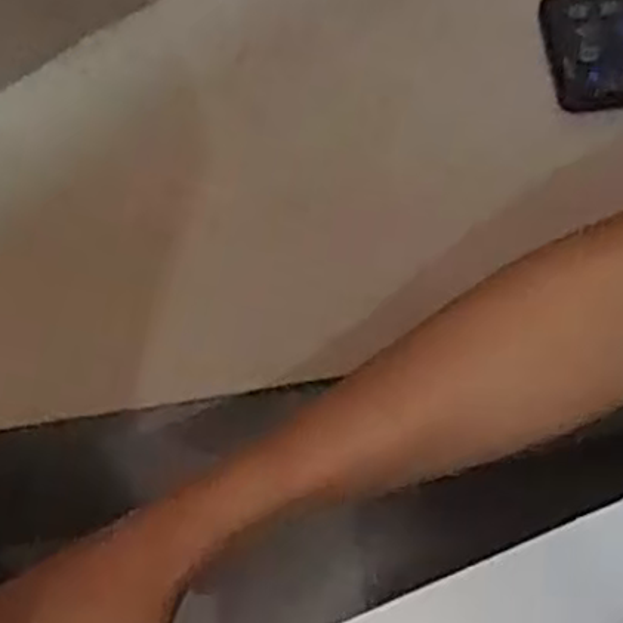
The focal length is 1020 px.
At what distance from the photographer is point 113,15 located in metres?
0.59

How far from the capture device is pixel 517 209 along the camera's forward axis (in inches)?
21.53

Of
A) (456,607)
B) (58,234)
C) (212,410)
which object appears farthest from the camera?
(58,234)

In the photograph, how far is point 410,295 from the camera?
514 mm

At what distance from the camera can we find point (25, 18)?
0.57m

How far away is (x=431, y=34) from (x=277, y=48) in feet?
0.29

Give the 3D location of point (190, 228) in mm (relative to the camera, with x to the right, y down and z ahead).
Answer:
(-66, -44, 569)

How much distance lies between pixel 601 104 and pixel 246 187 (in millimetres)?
194

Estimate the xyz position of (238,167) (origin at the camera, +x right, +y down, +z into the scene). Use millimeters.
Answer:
(-39, -77, 570)

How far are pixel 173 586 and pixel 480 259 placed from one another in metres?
0.24

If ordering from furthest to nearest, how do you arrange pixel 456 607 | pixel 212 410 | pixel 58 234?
1. pixel 58 234
2. pixel 212 410
3. pixel 456 607

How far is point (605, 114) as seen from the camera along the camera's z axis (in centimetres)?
54.6

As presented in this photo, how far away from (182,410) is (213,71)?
7.74 inches

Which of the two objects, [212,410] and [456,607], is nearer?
[456,607]

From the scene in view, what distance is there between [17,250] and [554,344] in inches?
11.82

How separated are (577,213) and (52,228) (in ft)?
0.92

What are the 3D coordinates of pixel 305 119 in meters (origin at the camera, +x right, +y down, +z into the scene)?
(-0.003, -0.106, 0.582)

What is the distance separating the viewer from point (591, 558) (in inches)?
15.98

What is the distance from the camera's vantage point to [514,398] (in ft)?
1.33

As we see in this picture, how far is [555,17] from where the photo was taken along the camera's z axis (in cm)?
55.4

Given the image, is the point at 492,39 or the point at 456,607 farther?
the point at 492,39

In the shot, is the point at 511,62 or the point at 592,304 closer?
the point at 592,304

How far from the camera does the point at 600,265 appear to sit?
40.0cm
